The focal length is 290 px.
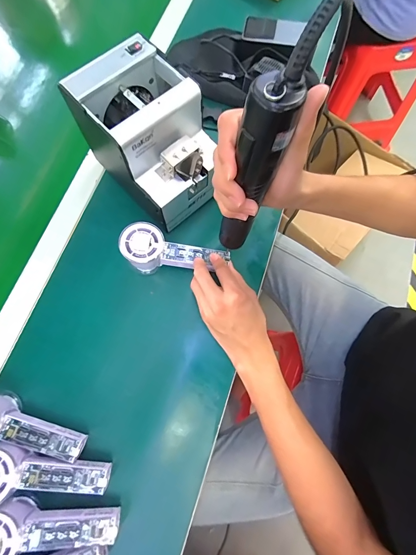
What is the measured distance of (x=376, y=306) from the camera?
567 millimetres

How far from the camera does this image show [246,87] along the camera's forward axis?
495mm

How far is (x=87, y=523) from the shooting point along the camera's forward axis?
311 mm

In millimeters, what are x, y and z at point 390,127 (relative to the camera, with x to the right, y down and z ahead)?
(798, -658, 1259)

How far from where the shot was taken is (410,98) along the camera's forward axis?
3.843 feet

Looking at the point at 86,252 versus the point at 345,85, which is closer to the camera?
the point at 86,252

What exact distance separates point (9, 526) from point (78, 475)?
0.240ft

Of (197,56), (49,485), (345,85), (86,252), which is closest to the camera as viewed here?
(49,485)

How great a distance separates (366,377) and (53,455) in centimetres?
40.6

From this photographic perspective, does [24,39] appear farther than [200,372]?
Yes

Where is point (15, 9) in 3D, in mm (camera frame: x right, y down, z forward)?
(-774, -1079, 1158)

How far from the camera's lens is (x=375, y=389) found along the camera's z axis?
1.202 feet

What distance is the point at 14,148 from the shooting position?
56.4 cm

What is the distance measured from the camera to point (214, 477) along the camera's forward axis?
1.699ft

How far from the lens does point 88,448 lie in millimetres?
364

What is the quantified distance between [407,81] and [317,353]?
4.389 feet

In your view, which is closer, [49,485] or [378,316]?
[49,485]

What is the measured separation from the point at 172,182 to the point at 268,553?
133.5 centimetres

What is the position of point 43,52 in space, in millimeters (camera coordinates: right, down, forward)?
(-731, -1002, 1279)

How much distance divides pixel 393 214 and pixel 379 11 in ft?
3.156

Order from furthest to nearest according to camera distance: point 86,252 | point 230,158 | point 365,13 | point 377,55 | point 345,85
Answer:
point 345,85, point 377,55, point 365,13, point 86,252, point 230,158

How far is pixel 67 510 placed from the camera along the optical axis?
329 millimetres

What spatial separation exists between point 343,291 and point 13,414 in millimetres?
579
